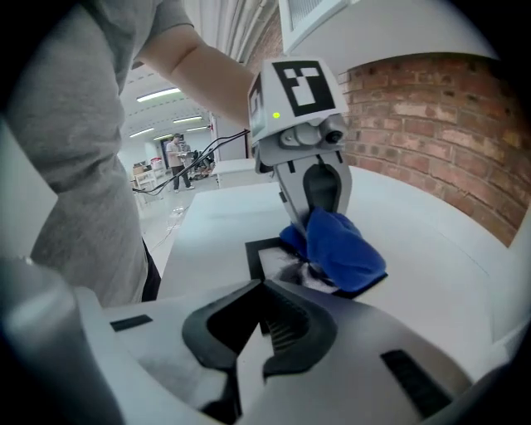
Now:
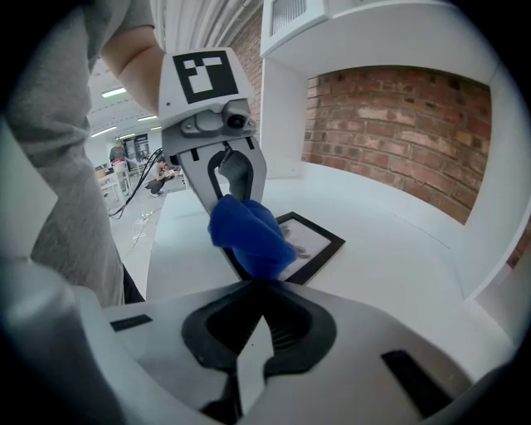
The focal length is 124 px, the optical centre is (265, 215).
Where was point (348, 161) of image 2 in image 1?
[385, 163]
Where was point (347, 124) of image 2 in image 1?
[383, 121]
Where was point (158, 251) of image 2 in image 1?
[178, 249]
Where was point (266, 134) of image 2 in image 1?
hidden
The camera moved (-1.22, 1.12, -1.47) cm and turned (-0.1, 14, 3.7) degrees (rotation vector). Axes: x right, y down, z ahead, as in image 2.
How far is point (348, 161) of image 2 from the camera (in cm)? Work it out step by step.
Match in image 1: (385, 163)
Lens distortion: too large to triangulate
Depth by eye ≈ 46.1 cm
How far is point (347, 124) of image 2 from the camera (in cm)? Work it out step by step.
Match in image 1: (383, 121)
Lens distortion: too large to triangulate
Depth by eye ≈ 40.5 cm
